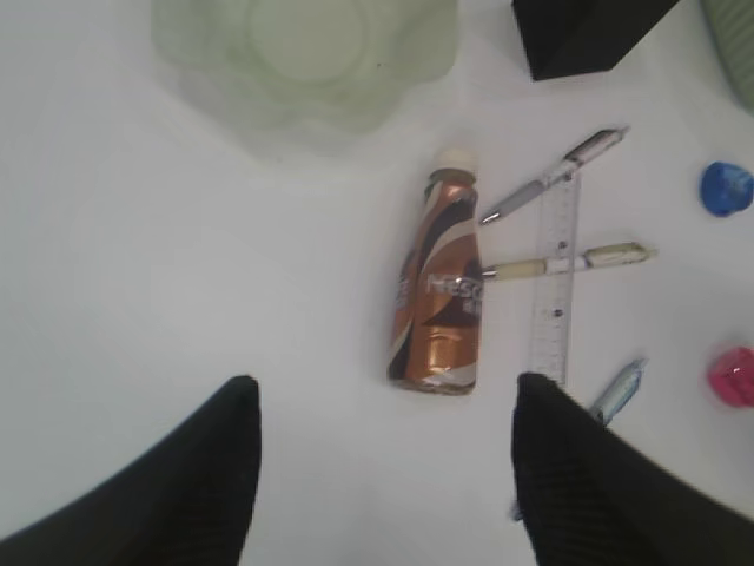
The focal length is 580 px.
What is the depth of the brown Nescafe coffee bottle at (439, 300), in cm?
38.8
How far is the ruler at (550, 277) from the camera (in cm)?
43.1
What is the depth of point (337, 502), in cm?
37.3
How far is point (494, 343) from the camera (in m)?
0.412
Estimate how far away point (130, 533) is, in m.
0.067
